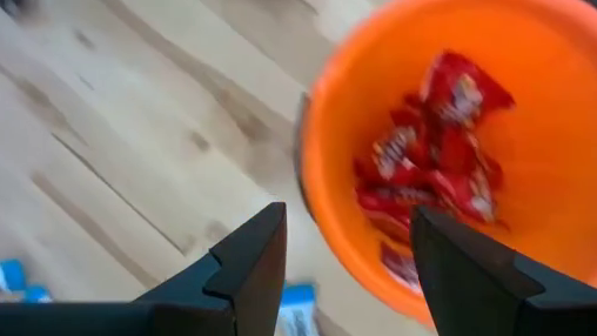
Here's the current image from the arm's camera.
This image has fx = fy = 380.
What's the depth of the spot at 464,80 in this frame (cm)? No need to be exact.

24

What's the depth of the spot at 33,133 in this frame (cm)? No need to be exact.

36

What's the depth of the spot at 33,85 in this frame (cm)? No need to be exact.

36

What's the depth of the spot at 348,140 in this frame (cm)? No need to be exact.

24

What's the depth of the spot at 347,230 in this frame (cm)? No need to be exact.

19

What's the depth of the spot at 351,328 in this frame (cm)? No need to be exact.

31

Camera-to-spot at 441,304 range (cm)? No need to be exact.

9

The spot at 441,304 and the spot at 33,85: distance (cm)? No need to be exact.

40

